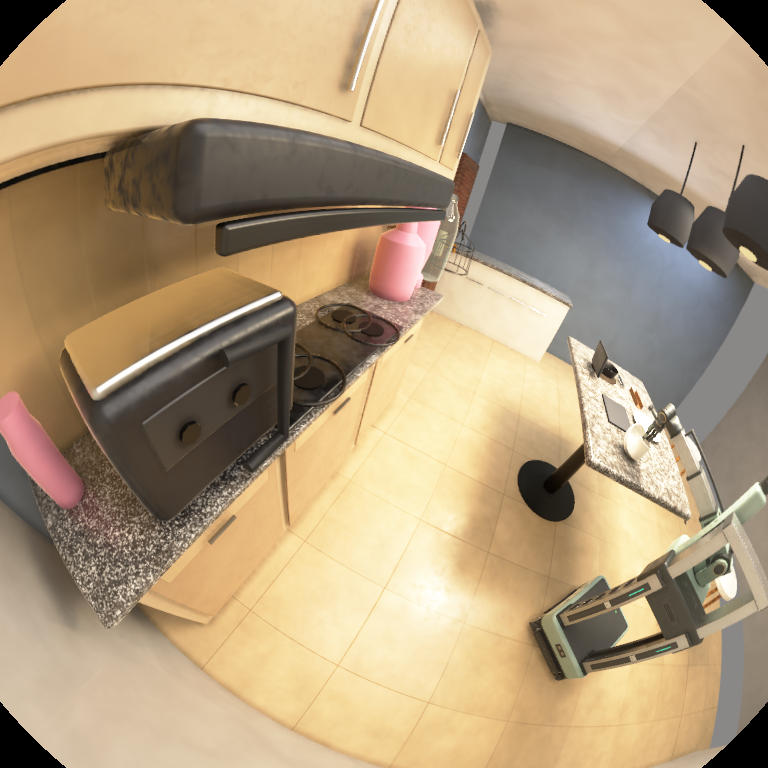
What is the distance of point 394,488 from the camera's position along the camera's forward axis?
6.063 feet

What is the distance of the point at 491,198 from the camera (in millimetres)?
3364

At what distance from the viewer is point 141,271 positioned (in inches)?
23.70

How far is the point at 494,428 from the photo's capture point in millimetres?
2508

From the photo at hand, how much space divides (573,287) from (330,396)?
13.069 feet

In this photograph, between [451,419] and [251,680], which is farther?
[451,419]

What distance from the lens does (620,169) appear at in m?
2.237

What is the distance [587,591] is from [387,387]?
187.0 cm

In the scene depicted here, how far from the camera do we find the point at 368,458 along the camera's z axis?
1.985 meters

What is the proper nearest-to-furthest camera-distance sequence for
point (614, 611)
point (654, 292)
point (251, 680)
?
point (251, 680) < point (614, 611) < point (654, 292)

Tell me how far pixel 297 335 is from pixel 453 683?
186.7cm

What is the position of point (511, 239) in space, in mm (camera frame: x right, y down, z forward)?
(1751, -1985, 3545)

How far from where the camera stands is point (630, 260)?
2.838m

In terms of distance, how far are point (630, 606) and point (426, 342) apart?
3.320 meters

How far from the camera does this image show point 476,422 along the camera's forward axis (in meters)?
2.515

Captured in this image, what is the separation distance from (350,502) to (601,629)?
69.48 inches

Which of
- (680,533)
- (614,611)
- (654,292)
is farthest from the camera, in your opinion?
(654,292)

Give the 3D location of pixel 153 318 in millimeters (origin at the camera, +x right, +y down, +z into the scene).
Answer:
(-433, -123, 439)

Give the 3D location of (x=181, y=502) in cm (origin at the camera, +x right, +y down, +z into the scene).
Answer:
(-44.7, 26.2, 52.3)

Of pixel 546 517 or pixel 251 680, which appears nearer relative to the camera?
pixel 251 680

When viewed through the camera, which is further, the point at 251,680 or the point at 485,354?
the point at 485,354

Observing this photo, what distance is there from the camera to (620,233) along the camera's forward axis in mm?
2740

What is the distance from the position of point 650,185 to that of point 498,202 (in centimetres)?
217.0
